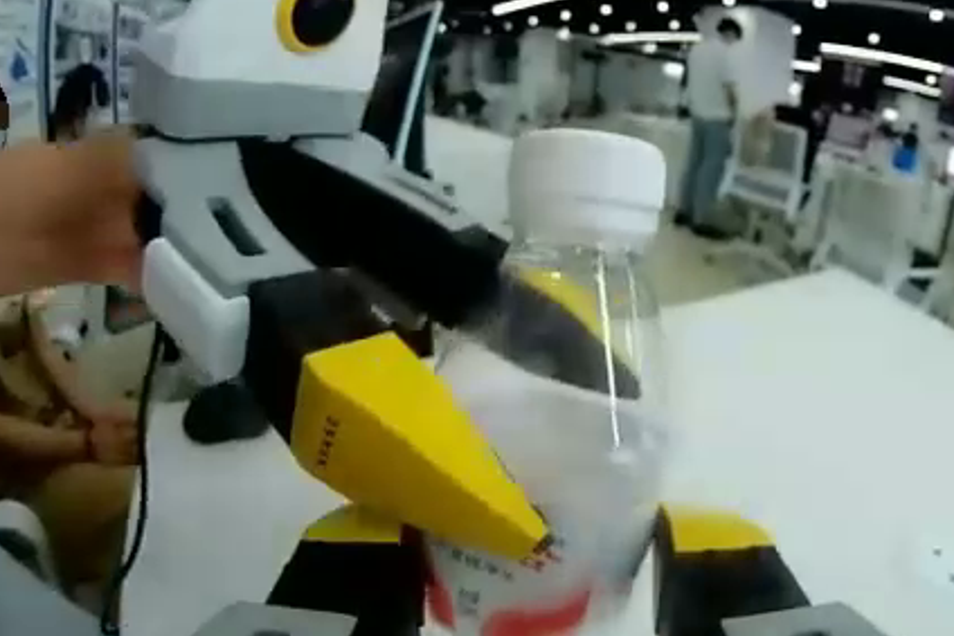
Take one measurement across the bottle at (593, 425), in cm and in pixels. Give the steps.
Real size ≈ 3.5 cm
Endpoints: (474, 418), (665, 430)
Size in the image = √((665 - 474)² + (430 - 418)²) = 191 px
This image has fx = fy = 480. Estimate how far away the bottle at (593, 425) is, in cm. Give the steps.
Depth = focal length × real size / size in the image = 480 × 3.5 / 191 = 8.8 cm
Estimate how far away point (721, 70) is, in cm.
295.2
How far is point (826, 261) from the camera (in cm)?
207.9
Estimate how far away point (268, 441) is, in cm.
37.2
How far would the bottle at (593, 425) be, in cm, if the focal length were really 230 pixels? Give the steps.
Depth = focal length × real size / size in the image = 230 × 3.5 / 191 = 4.2 cm
